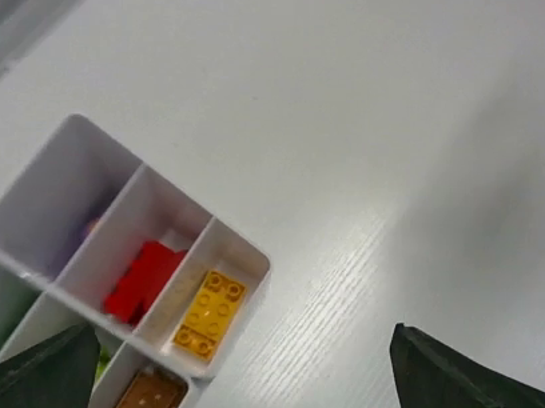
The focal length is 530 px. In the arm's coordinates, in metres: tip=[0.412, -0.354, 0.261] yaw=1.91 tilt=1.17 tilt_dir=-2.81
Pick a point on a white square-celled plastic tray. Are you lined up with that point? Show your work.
White square-celled plastic tray: pixel (30, 278)
Spot straight below the gripper: (254, 396)
Error right in the image ≈ -0.125 m
Error up in the image ≈ 0.059 m
Image right, in the arm's axes = (cos(yaw), sin(yaw)) = (cos(1.91), sin(1.91)) = (-0.333, 0.943)
Image up, in the arm's axes = (-sin(yaw), cos(yaw)) = (-0.943, -0.333)
Move = error right × image right + error up × image up = -0.125 × (-0.333, 0.943) + 0.059 × (-0.943, -0.333) = (-0.014, -0.138) m
Goal = tip + move = (0.412, -0.354) + (-0.014, -0.138) = (0.398, -0.492) m
Distance to move = √((-0.014)² + (-0.138)²) = 0.139 m
Lined up (within 0.02 m)? 0.139 ≥ 0.02, so no
